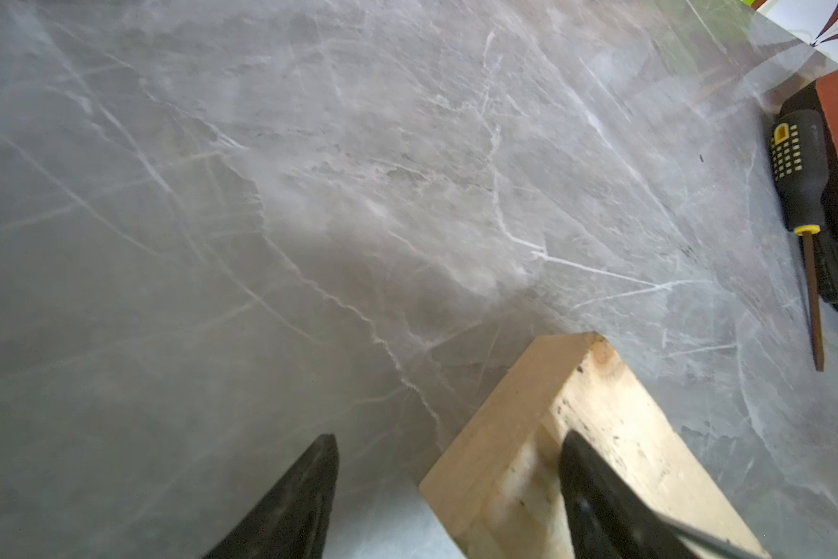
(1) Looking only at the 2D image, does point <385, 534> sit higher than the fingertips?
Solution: No
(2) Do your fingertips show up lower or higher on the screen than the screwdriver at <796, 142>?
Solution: Lower
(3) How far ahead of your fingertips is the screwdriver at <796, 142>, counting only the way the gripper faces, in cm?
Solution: 20.5cm
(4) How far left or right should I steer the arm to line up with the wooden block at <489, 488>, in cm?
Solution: 1.3cm right
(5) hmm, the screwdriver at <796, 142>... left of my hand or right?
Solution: Right
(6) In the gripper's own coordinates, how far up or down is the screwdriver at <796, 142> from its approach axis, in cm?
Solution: 6.3cm up
